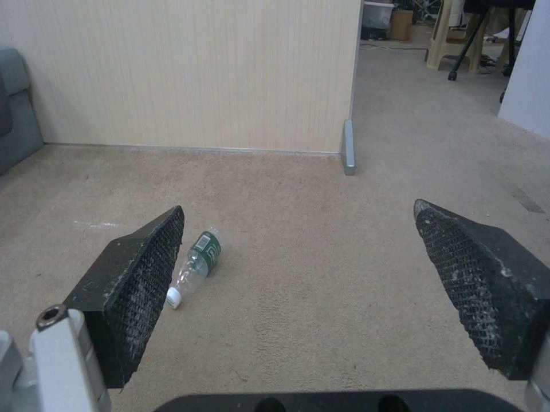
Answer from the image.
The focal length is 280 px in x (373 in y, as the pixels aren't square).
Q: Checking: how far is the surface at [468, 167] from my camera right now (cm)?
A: 99.8 cm, roughly.
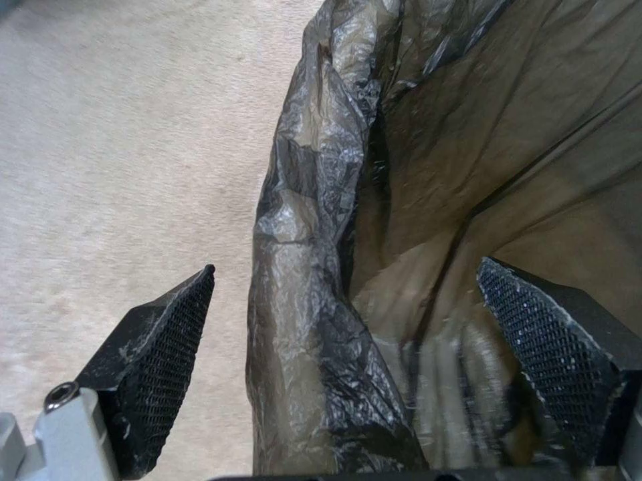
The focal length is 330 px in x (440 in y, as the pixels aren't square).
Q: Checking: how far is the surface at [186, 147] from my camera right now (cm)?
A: 41.5 cm, roughly.
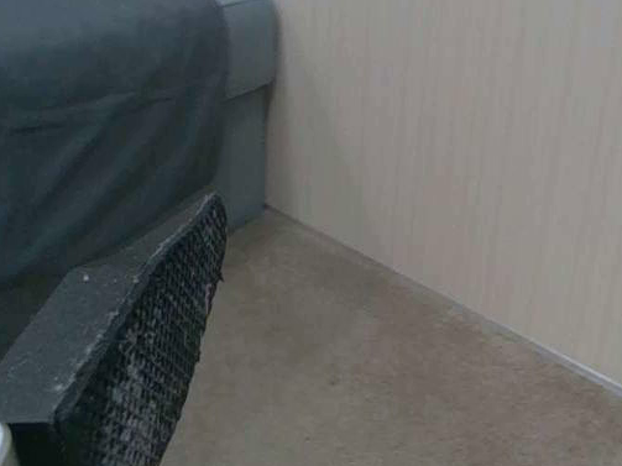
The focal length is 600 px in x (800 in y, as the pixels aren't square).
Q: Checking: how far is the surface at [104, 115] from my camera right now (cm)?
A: 76.1 cm, roughly.
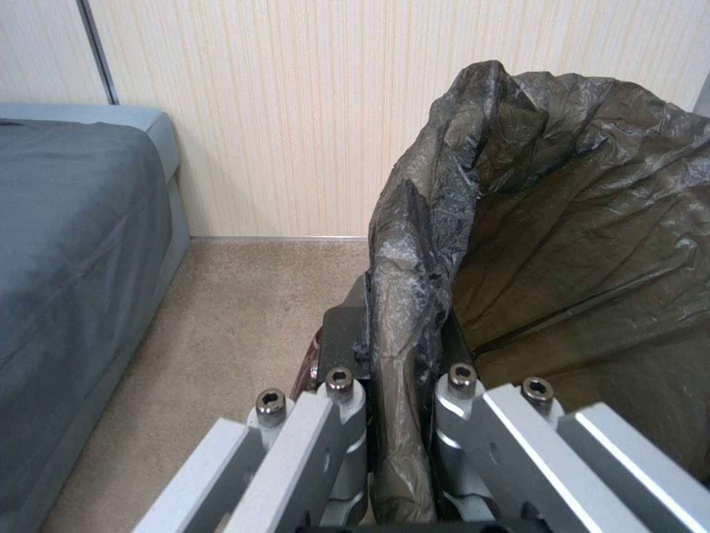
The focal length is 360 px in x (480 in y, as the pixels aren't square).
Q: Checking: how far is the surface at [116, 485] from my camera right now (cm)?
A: 59.9 cm, roughly.
